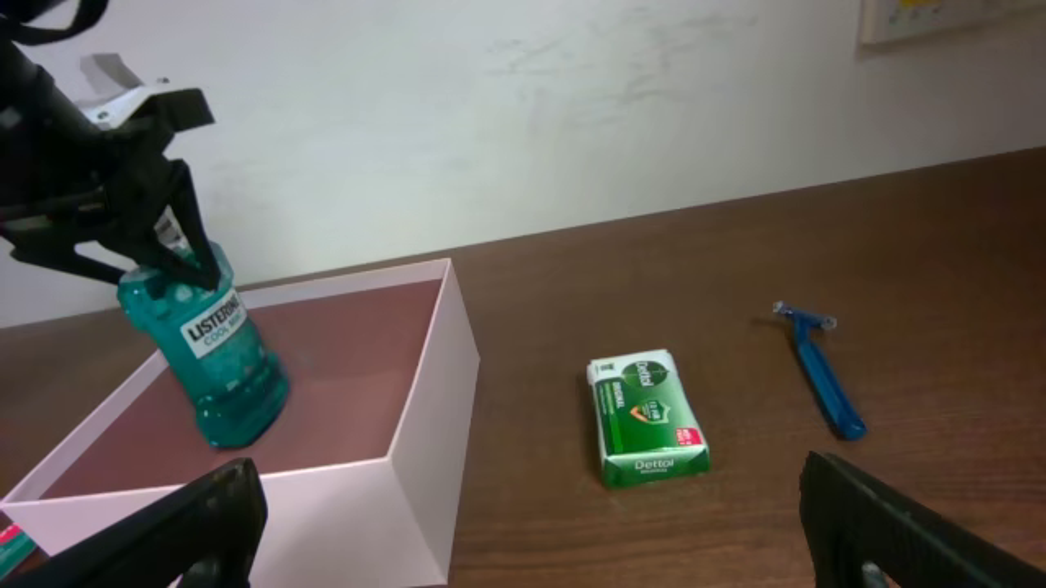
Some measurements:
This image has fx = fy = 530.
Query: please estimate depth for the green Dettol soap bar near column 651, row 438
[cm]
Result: 28.8 cm
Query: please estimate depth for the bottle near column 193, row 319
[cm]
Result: 33.0 cm
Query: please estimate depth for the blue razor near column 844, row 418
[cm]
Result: 29.6 cm
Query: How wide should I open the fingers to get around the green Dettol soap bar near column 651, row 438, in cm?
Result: 5.2 cm
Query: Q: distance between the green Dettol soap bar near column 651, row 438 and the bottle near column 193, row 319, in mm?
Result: 286 mm
